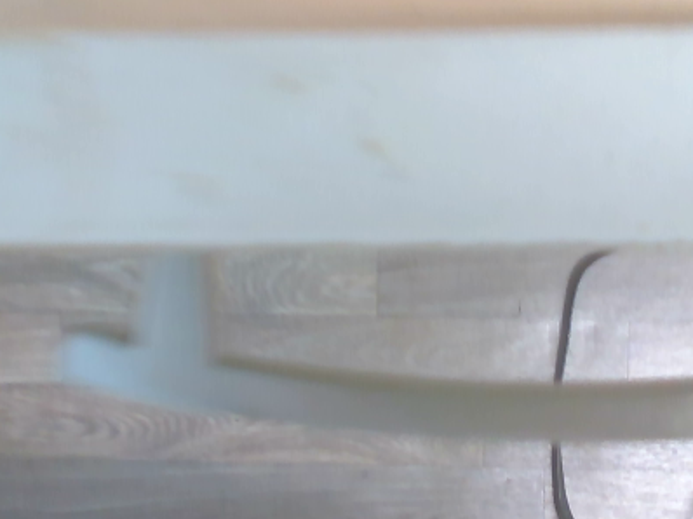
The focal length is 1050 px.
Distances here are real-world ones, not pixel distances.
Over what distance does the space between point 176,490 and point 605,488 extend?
0.393 metres

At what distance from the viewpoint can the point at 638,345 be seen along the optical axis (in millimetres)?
969

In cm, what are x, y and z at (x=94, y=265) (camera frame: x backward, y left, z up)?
(-96.6, 23.2, -0.6)

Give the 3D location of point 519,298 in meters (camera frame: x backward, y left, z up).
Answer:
(-0.968, -0.158, -0.036)

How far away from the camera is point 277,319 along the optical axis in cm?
96.9

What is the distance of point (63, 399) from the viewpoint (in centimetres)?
96.9

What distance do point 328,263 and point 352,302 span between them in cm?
4.2

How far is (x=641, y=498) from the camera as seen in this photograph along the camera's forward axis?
0.972 meters

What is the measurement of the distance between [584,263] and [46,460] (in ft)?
1.727

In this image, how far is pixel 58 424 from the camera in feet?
3.181

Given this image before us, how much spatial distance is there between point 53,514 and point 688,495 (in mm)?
583

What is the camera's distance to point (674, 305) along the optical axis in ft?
3.175

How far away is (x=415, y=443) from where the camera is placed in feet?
3.184

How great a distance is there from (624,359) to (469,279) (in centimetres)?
15.8

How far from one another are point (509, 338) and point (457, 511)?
0.166 m

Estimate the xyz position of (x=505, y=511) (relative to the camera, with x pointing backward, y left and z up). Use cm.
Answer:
(-97.3, -14.6, -23.1)

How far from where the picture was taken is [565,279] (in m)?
0.968

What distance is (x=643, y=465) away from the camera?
3.187ft
